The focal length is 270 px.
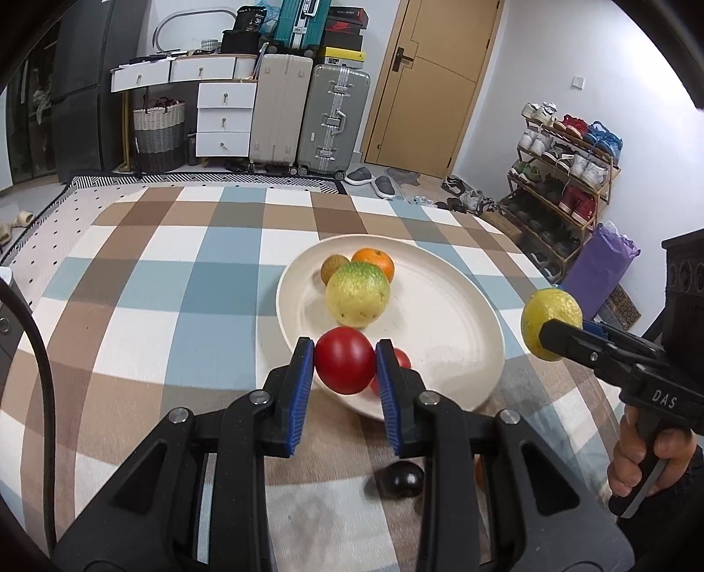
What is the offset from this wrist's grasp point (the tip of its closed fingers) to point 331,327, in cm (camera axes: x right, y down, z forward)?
(-0.9, 0.4, 7.1)

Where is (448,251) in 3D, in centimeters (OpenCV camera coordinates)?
(14.2, -3.3, 34.9)

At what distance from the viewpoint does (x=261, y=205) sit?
329 millimetres

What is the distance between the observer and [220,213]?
0.295 meters

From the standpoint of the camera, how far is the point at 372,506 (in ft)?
0.347

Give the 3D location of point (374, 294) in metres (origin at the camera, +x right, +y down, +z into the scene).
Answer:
(0.021, 0.013, 0.184)

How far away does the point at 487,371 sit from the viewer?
0.584ft

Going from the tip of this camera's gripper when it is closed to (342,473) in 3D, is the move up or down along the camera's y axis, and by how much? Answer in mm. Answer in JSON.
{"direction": "down", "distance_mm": 74}

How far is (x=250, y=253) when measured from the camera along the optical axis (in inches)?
9.80

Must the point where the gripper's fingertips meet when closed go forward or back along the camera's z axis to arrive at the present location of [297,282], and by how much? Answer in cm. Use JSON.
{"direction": "forward", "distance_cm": 8.5}

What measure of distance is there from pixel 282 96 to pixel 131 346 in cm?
147.6

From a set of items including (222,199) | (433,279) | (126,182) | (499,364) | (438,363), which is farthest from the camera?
(126,182)

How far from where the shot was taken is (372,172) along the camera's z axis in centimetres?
183.1

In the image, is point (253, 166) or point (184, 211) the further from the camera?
point (253, 166)

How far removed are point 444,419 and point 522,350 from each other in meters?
0.204

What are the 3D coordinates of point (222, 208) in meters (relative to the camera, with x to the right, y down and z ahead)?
(-0.151, -0.083, 0.305)

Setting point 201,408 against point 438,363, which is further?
point 438,363

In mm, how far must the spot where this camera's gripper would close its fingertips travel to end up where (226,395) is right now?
80

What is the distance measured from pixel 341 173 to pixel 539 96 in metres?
1.476

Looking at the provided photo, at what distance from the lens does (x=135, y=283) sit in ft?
0.602

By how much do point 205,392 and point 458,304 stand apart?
23.3 centimetres

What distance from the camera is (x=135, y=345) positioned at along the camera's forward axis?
14.3cm

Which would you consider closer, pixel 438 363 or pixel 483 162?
pixel 438 363

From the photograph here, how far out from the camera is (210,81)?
40.57 inches

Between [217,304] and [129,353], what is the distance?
8.1cm

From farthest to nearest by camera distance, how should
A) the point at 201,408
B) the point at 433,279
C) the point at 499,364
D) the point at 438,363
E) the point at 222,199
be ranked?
the point at 222,199, the point at 433,279, the point at 438,363, the point at 499,364, the point at 201,408

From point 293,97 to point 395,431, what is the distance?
1556 mm
